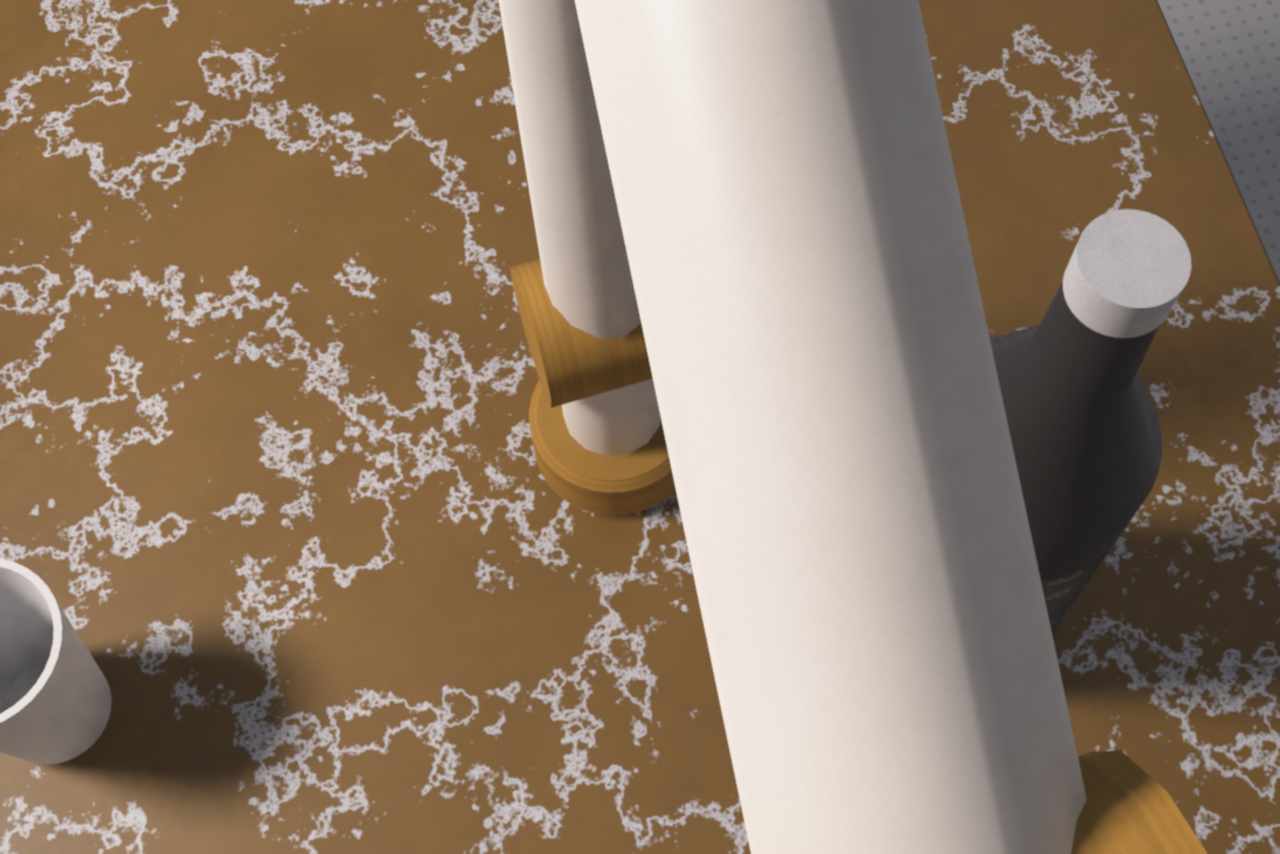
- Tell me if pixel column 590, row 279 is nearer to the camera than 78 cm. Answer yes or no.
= Yes
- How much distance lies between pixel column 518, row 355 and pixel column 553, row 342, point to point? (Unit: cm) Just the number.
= 16.0
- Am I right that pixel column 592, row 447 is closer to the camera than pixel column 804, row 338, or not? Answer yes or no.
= No
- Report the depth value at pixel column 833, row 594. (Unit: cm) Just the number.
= 19.3
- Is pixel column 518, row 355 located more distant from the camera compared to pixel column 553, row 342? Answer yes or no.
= Yes
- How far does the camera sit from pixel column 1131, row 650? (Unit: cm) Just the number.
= 71.0
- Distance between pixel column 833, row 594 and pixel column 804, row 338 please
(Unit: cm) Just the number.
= 3.0
